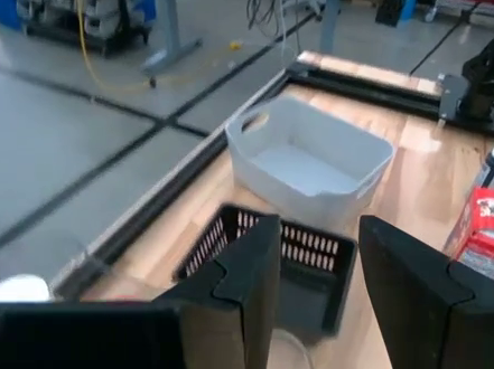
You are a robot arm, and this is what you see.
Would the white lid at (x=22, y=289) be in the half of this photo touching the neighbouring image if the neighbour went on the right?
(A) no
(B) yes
A
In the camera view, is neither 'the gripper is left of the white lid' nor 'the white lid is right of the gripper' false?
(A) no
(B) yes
A
